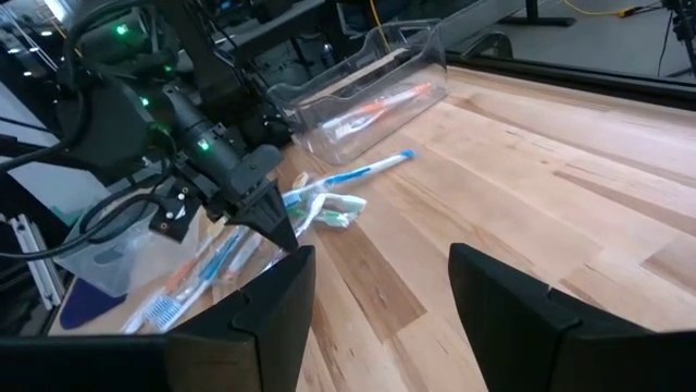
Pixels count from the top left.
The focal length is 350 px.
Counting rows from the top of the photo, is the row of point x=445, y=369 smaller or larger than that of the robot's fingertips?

larger

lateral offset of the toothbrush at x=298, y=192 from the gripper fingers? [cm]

8.1 centimetres left

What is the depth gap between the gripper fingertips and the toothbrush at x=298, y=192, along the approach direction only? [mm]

314 millimetres

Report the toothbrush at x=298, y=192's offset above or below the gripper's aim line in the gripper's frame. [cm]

9.3 centimetres down

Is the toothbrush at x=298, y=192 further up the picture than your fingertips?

yes

